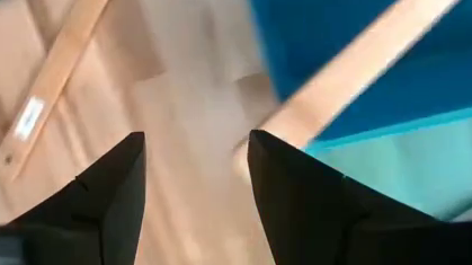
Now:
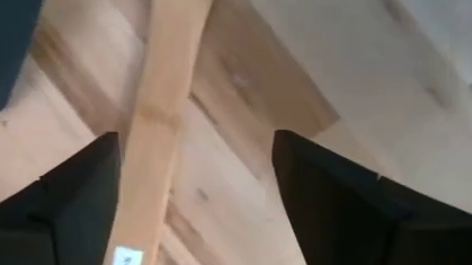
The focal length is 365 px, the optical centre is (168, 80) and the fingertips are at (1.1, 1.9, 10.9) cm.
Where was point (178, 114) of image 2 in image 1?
[83, 39]
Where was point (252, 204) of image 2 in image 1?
[107, 101]
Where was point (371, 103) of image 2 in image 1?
[184, 70]
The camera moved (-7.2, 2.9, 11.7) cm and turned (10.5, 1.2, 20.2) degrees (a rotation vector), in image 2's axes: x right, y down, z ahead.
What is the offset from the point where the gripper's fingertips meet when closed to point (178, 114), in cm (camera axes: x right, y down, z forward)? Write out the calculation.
Same point in image 1: (83, 39)
Lens distortion: small
With the camera's turn undone = (83, 39) rotated by (-10.5, -1.2, -20.2) degrees = (77, 138)
Disparity in x = 77 - 178 = -101 px
Pixels from centre = 77 - 168 = -91 px
Depth = (focal length * move right - pixels from centre * move ahead) / disparity = (365 * (-7.2) - (-91) * 11.7) / (-101) = (-2628 - (-1064.7)) / (-101) = -1563.3 / (-101) = 15.5 cm
Right of the camera = (x - centre x) * depth / focal length = (178 - 168) * 15.5 / 365 = 0.4 cm
Down from the camera = (y - centre y) * depth / focal length = (114 - 80) * 15.5 / 365 = 1.4 cm
Offset = (right, down, depth) - fingertips = (0.4, 1.4, 15.5) - (1.1, 1.9, 10.9) = (-0.7, -0.5, 4.6) cm
If I closed now, would that point be between the fingertips? no
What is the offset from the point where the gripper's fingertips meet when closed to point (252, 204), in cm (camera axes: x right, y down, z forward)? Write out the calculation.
Same point in image 1: (107, 101)
Lens distortion: small
With the camera's turn undone = (107, 101) rotated by (-10.5, -1.2, -20.2) degrees = (121, 191)
Disparity in x = 121 - 252 = -131 px
Pixels from centre = 121 - 168 = -47 px
Depth = (focal length * move right - pixels from centre * move ahead) / disparity = (365 * (-7.2) - (-47) * 11.7) / (-131) = (-2628 - (-549.9)) / (-131) = -2078.1 / (-131) = 15.9 cm
Right of the camera = (x - centre x) * depth / focal length = (252 - 168) * 15.9 / 365 = 3.7 cm
Down from the camera = (y - centre y) * depth / focal length = (204 - 80) * 15.9 / 365 = 5.4 cm
Offset = (right, down, depth) - fingertips = (3.7, 5.4, 15.9) - (1.1, 1.9, 10.9) = (2.6, 3.5, 5.0) cm
If I closed now, would that point be between the fingertips? no
